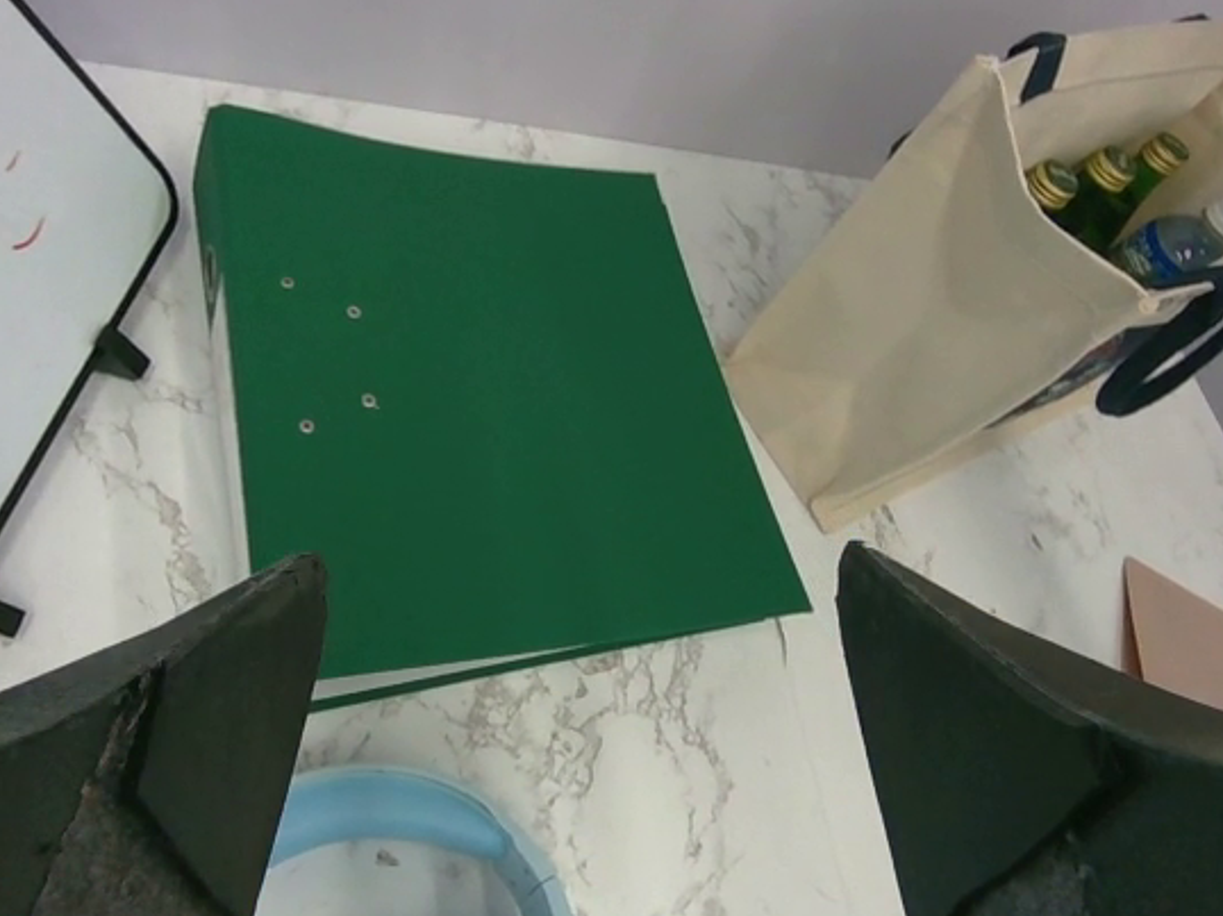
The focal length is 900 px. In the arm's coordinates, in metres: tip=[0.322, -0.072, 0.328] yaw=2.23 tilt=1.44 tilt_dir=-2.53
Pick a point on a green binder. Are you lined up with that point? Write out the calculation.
Green binder: at (487, 419)
Going straight down, the gripper lands at: (364, 840)
Offset right in the image ≈ 0.032 m
Offset up in the image ≈ 0.195 m
Image right, in the arm's axes = (cos(yaw), sin(yaw)) = (cos(2.23), sin(2.23)) = (-0.612, 0.790)
Image up, in the arm's axes = (-sin(yaw), cos(yaw)) = (-0.790, -0.612)
Move = offset right × image right + offset up × image up = 0.032 × (-0.612, 0.790) + 0.195 × (-0.790, -0.612) = (-0.174, -0.094) m
New position = tip + move = (0.322, -0.072) + (-0.174, -0.094) = (0.148, -0.166) m
Distance to move = √((-0.174)² + (-0.094)²) = 0.198 m
Lined up (within 0.02 m)? 0.198 ≥ 0.02, so no
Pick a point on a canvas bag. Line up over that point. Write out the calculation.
Canvas bag: at (942, 301)
Going straight down, the gripper lands at: (364, 840)
Offset right in the image ≈ 0.240 m
Offset up in the image ≈ 0.243 m
Image right, in the arm's axes = (cos(yaw), sin(yaw)) = (cos(2.23), sin(2.23)) = (-0.612, 0.790)
Image up, in the arm's axes = (-sin(yaw), cos(yaw)) = (-0.790, -0.612)
Move = offset right × image right + offset up × image up = 0.240 × (-0.612, 0.790) + 0.243 × (-0.790, -0.612) = (-0.339, 0.041) m
New position = tip + move = (0.322, -0.072) + (-0.339, 0.041) = (-0.017, -0.031) m
Distance to move = √((-0.339)² + 0.041²) = 0.341 m
Lined up before the move (within 0.02 m)? 0.341 ≥ 0.02, so no
